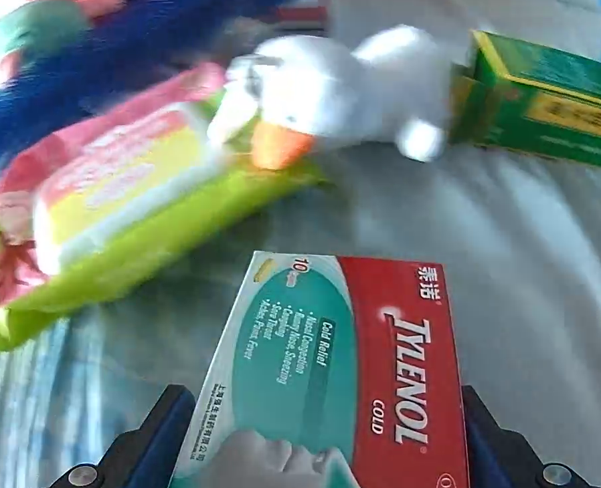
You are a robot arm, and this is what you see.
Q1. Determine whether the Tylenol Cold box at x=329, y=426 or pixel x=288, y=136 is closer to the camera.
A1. The Tylenol Cold box at x=329, y=426, by the look of it.

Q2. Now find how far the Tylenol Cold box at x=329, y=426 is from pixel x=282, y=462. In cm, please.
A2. approx 1.4 centimetres

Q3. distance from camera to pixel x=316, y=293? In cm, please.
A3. 12.0 centimetres from the camera.

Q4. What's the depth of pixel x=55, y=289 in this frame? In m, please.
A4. 0.120 metres or so.

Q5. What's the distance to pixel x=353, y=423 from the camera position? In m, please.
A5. About 0.092 metres.

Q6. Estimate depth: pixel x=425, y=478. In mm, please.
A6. Pixel x=425, y=478 sits about 79 millimetres away.

